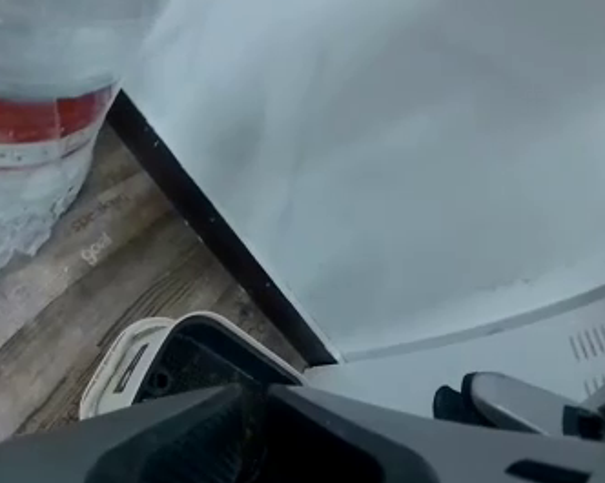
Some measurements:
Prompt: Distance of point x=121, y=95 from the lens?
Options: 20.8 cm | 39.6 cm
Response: 39.6 cm

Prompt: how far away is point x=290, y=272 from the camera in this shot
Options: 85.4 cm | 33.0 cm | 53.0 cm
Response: 53.0 cm

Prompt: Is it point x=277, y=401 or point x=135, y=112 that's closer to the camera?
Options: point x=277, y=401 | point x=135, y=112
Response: point x=277, y=401

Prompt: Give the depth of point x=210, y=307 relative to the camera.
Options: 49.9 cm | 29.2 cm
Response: 49.9 cm

